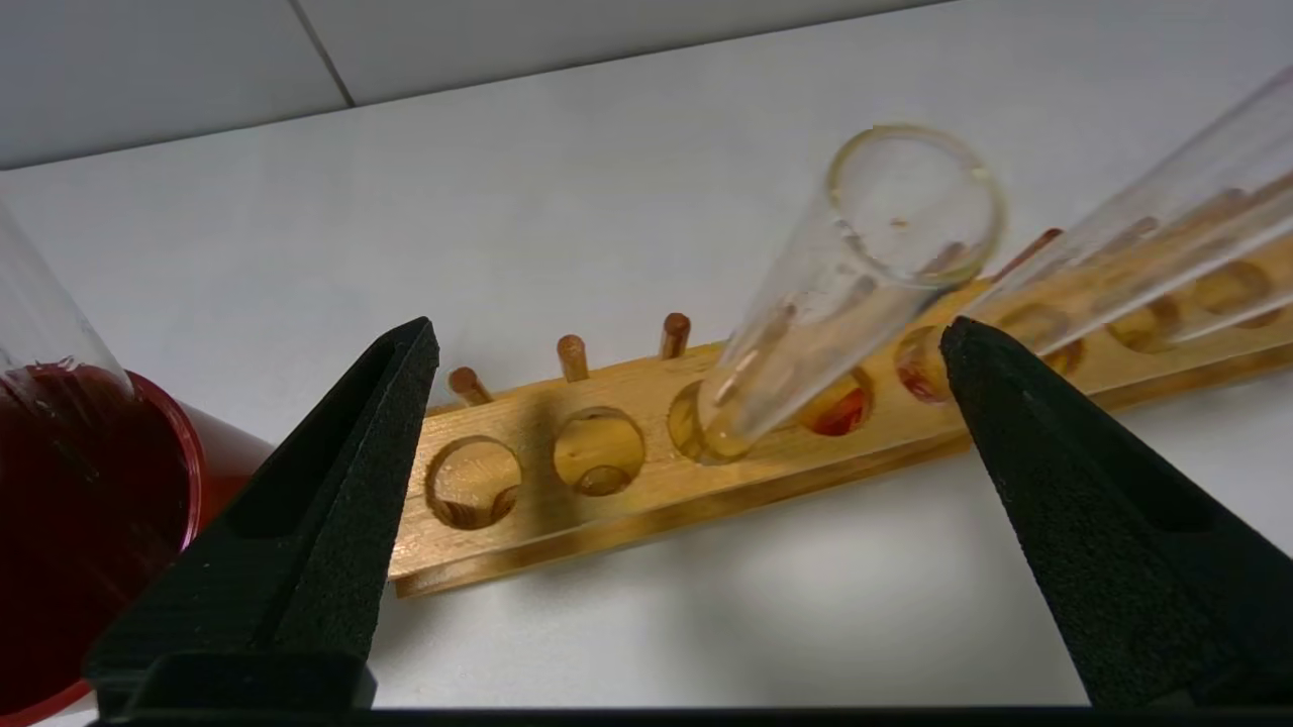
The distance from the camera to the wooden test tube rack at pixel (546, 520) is 15.0 centimeters.
